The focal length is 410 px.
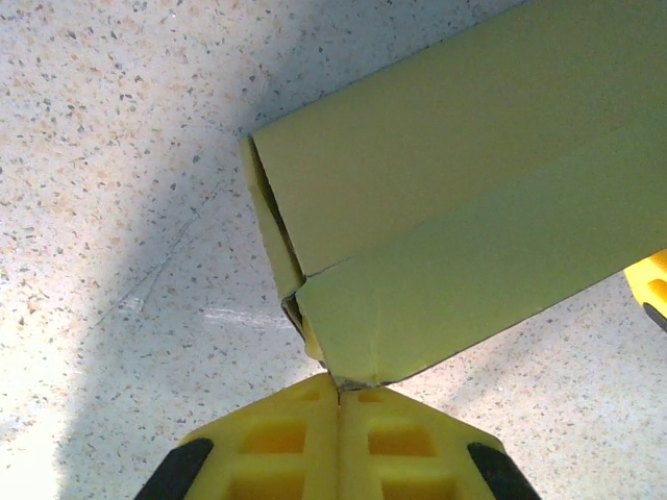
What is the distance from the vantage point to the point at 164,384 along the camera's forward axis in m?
0.249

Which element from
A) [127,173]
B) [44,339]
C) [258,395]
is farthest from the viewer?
[258,395]

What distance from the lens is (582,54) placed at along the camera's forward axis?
0.135 metres

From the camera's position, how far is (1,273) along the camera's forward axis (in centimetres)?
20.9

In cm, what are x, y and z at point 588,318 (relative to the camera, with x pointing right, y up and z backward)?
(18.6, -5.0, -29.4)

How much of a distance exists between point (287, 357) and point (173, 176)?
129 millimetres

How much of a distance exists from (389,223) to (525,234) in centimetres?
3.1

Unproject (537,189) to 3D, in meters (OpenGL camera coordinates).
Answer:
(0.048, 0.014, -0.096)

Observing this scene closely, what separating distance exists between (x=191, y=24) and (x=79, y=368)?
0.198m

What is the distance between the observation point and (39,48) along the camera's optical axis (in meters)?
0.179

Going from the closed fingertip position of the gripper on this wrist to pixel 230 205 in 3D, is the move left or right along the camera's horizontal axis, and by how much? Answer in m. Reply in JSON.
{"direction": "left", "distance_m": 0.057}

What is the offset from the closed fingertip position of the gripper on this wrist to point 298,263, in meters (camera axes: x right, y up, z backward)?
(-0.010, 0.031, -0.005)

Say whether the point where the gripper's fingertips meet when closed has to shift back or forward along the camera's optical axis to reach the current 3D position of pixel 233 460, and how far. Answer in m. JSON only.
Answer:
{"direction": "back", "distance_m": 0.035}

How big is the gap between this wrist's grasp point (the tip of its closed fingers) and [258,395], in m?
0.189

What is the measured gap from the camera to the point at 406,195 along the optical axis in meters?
0.106

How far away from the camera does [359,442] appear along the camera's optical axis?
2.50 inches

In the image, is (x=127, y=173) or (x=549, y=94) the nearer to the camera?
(x=549, y=94)

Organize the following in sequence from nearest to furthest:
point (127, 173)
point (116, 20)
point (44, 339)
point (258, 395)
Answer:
point (116, 20), point (127, 173), point (44, 339), point (258, 395)

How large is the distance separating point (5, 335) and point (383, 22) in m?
0.261

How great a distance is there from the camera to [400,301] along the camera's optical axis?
3.47 inches

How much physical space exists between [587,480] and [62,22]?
0.500 metres

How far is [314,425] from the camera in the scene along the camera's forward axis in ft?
0.226

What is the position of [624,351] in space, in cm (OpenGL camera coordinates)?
(22.7, -8.0, -31.3)

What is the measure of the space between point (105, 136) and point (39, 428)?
0.183m

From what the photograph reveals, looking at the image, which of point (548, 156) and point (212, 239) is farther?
point (212, 239)

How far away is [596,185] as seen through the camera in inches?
3.71
